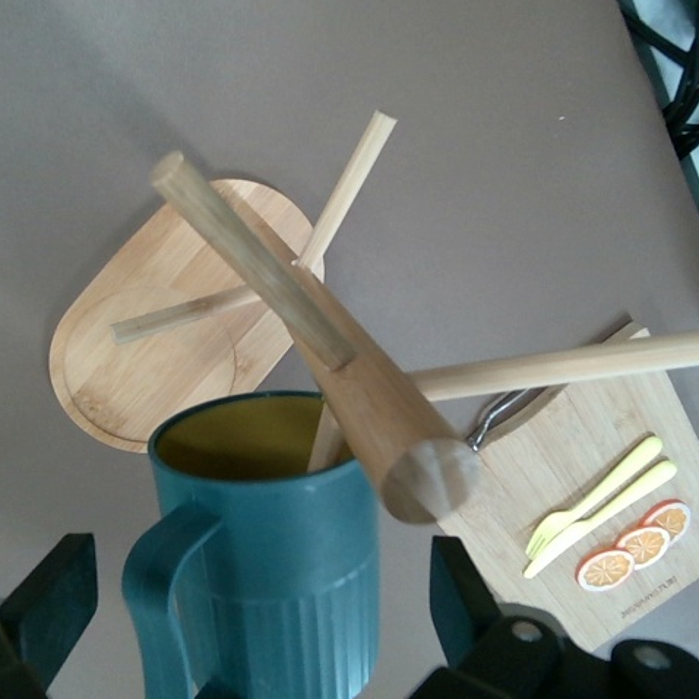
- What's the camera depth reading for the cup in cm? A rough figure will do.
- Roughly 16 cm from the viewpoint.
